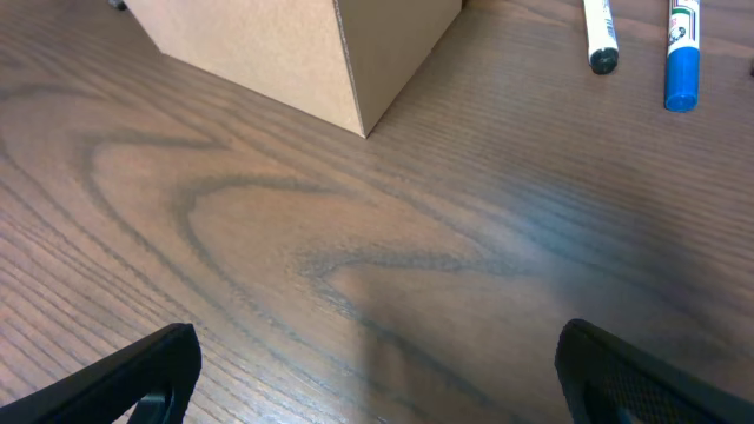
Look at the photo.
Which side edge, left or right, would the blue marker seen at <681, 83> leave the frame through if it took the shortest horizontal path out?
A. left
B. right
B. right
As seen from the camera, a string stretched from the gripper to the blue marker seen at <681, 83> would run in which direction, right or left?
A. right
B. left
A. right
